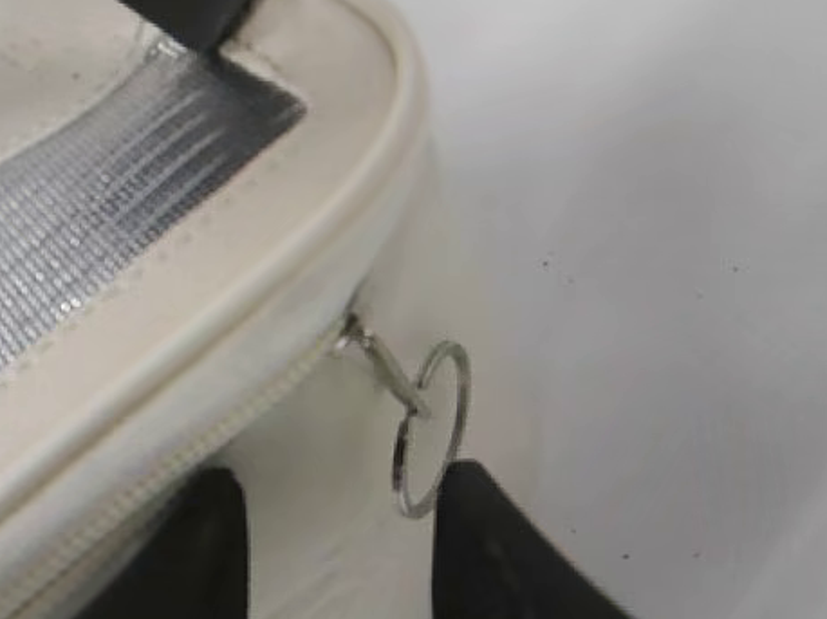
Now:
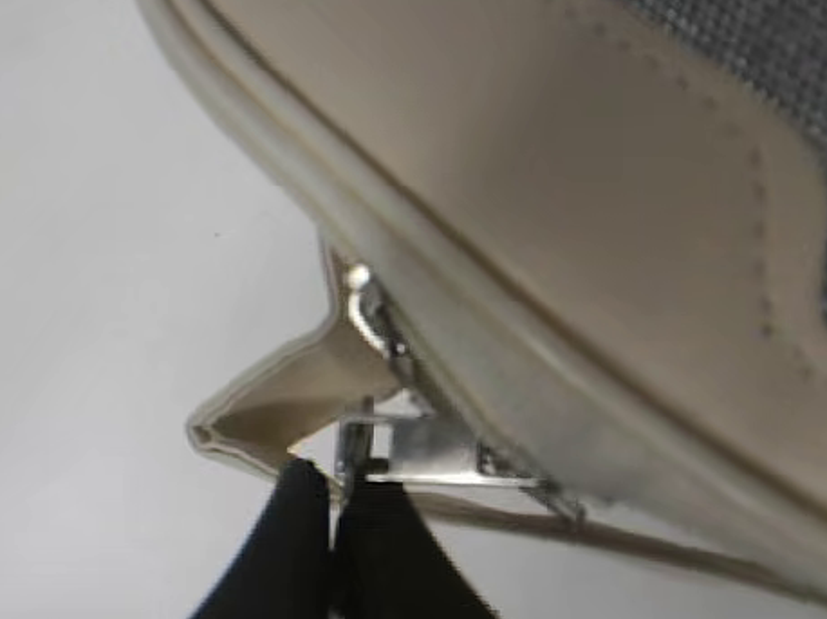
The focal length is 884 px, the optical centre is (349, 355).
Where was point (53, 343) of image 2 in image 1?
out of view
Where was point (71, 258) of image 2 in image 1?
out of view
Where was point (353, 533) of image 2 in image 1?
on the gripper
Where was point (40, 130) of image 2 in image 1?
out of view
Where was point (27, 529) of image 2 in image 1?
out of view
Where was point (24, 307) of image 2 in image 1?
out of view
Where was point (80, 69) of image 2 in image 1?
out of view
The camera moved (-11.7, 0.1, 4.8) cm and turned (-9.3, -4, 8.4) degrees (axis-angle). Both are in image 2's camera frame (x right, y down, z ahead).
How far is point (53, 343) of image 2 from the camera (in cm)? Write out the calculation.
In image 1: out of view, so can't triangulate
Depth ≈ 27.5 cm
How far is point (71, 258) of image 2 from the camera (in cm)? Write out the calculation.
In image 1: out of view, so can't triangulate
Depth ≈ 27.6 cm
